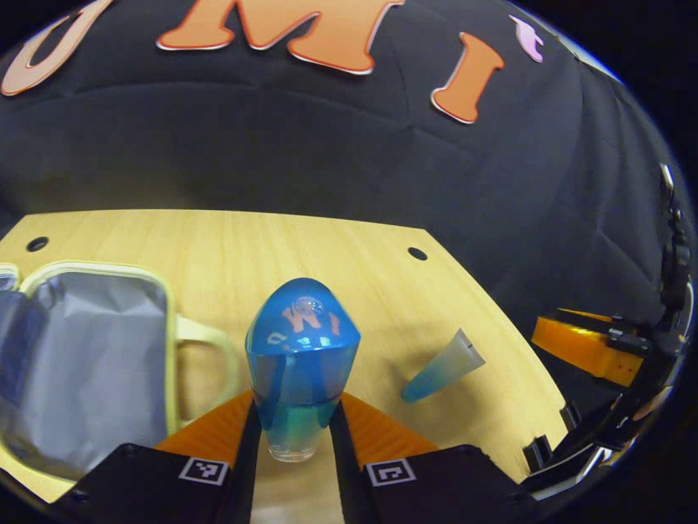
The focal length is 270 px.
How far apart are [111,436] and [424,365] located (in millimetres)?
429

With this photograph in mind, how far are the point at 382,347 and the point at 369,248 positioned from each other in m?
0.287

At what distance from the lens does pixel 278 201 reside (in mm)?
553

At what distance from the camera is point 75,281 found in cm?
20.4

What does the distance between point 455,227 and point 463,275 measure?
0.253 m

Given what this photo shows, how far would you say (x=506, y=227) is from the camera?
3.070ft

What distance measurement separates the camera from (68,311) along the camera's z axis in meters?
0.190

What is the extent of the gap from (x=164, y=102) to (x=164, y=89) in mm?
30

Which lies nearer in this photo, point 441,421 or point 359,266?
point 441,421

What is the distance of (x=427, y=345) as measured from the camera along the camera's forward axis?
1.364 feet

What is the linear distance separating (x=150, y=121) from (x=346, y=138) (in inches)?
14.91

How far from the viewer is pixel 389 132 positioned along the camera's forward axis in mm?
522

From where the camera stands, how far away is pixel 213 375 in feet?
0.802

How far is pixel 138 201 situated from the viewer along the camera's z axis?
413mm

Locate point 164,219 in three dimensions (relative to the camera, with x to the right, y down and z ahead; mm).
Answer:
(-364, -104, 439)

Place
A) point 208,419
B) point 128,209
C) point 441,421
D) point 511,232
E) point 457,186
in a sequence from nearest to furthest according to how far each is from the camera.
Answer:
point 208,419 → point 441,421 → point 128,209 → point 457,186 → point 511,232

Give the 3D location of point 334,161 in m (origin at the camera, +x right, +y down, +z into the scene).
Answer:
(-0.023, -0.240, 0.531)

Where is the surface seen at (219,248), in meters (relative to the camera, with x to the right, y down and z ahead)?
(-0.223, -0.030, 0.426)

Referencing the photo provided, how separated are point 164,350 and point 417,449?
0.295 metres

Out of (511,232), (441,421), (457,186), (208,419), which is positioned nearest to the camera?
(208,419)

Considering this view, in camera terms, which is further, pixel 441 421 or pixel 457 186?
pixel 457 186

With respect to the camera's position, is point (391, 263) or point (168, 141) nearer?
point (168, 141)

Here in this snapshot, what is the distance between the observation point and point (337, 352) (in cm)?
8.7
